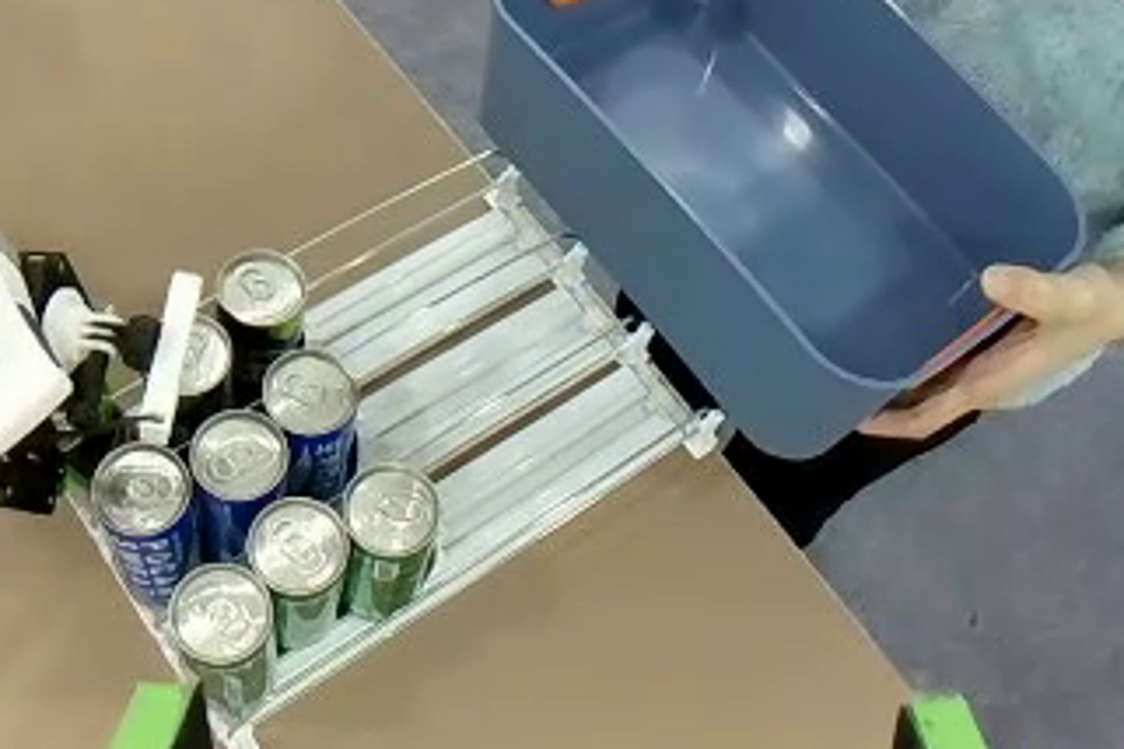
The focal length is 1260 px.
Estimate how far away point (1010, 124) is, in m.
0.61
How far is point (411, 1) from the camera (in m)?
2.15
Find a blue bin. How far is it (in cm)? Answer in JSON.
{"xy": [800, 190], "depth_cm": 69.5}
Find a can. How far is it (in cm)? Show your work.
Position in the image: (295, 547)
Endpoints: (267, 583), (349, 553)
Span in pixels = sqrt((349 - 267)^2 + (583 - 553)^2) = 87 px
Physical span: about 4.5 cm
Depth = focal length * physical span / span in pixels = 1260 * 4.5 / 87 = 65.2 cm
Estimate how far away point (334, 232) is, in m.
0.88
